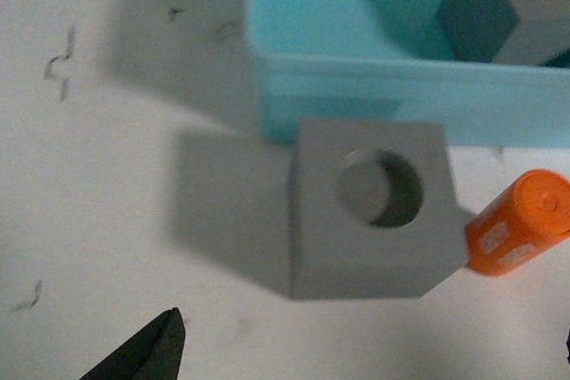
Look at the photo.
Operator: How far is the cylinder from my fingertips?
(A) 0.097 m (B) 0.202 m
Robot: B
Operator: how far the round-hole cube from gripper fingers
(A) 0.171 m (B) 0.114 m
Robot: A
